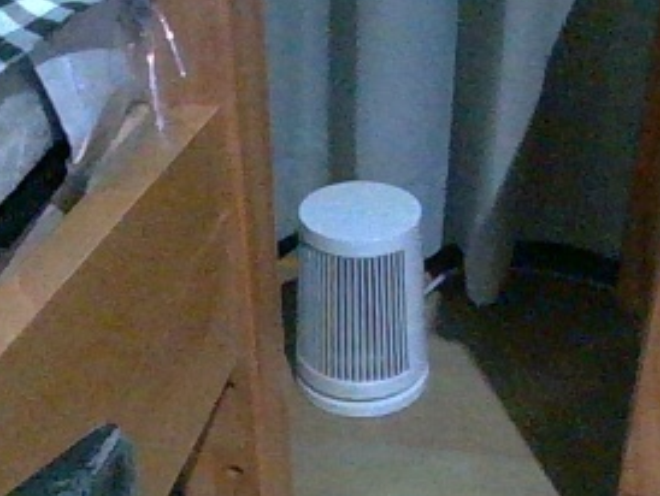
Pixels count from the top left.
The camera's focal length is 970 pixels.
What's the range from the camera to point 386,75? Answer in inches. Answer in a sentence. Looking through the camera, point 386,75 is about 36 in away.
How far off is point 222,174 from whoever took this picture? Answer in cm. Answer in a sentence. Along the camera's viewing axis, point 222,174 is 51 cm out.
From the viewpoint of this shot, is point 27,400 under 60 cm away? yes
